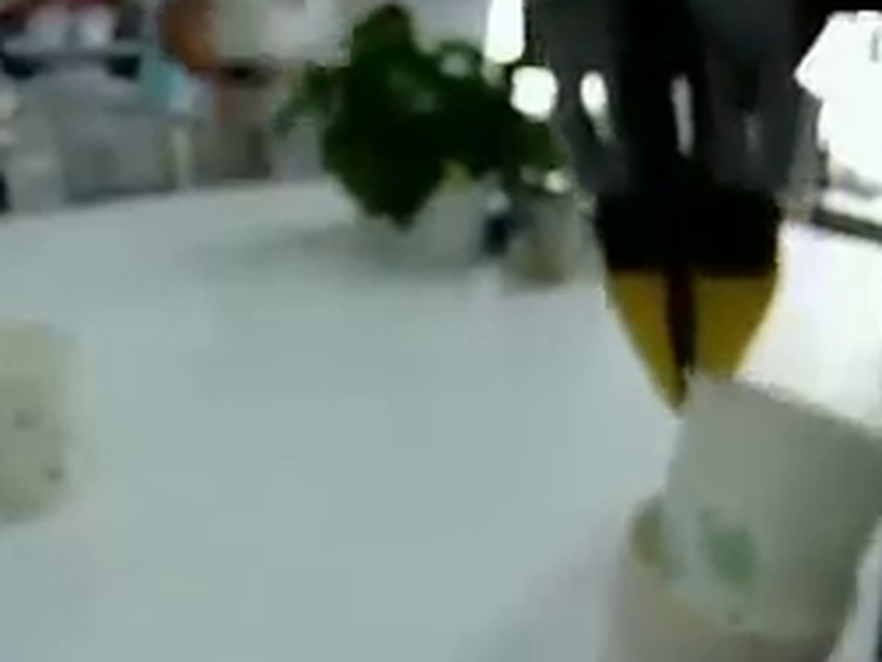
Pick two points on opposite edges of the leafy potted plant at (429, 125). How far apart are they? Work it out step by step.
Physical size: about 21.8 cm
Opposite edges: (353, 197), (489, 70)
Apparent size = sqrt((489 - 353)^2 + (197 - 70)^2) = 186 px
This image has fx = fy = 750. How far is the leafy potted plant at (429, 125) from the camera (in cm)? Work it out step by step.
Depth = focal length * physical size / apparent size = 750 * 21.8 / 186 = 87.9 cm
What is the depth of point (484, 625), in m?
0.307
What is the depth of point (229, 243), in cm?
94.9
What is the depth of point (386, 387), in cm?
54.5
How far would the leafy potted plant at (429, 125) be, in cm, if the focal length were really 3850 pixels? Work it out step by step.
Depth = focal length * physical size / apparent size = 3850 * 21.8 / 186 = 451.2 cm
